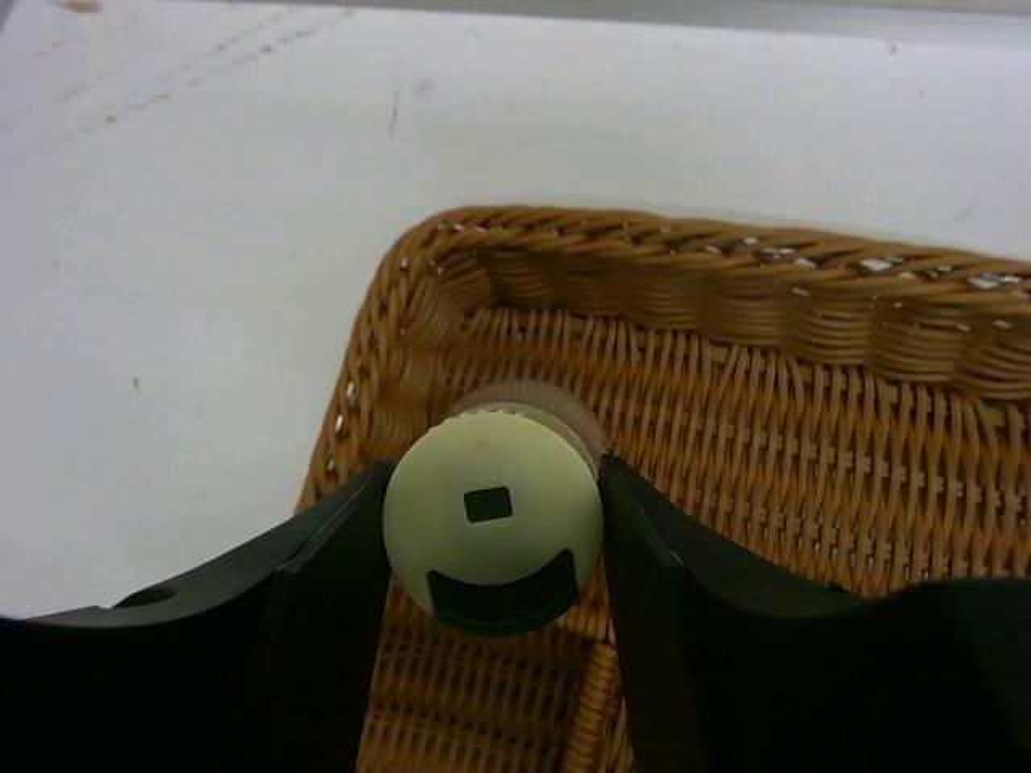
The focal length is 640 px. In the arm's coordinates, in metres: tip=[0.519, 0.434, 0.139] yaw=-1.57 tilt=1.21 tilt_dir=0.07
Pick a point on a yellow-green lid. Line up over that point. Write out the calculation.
Yellow-green lid: pixel (492, 519)
Going straight down, the gripper lands at: (497, 474)
Error right in the image ~ 0.003 m
Error up in the image ~ -0.013 m
Image right, in the arm's axes = (cos(yaw), sin(yaw)) = (cos(-1.57), sin(-1.57)) = (0.001, -1.000)
Image up, in the arm's axes = (-sin(yaw), cos(yaw)) = (1.000, 0.001)
Move = error right * image right + error up * image up = 0.003 * (0.001, -1.000) + (-0.013) * (1.000, 0.001) = (-0.013, -0.003) m
New position = tip + move = (0.519, 0.434) + (-0.013, -0.003) = (0.506, 0.431) m
Length of the move = sqrt((-0.013)**2 + (-0.003)**2) = 0.013 m
Lined up to begin with (within 0.02 m)? 0.013 < 0.02, so yes
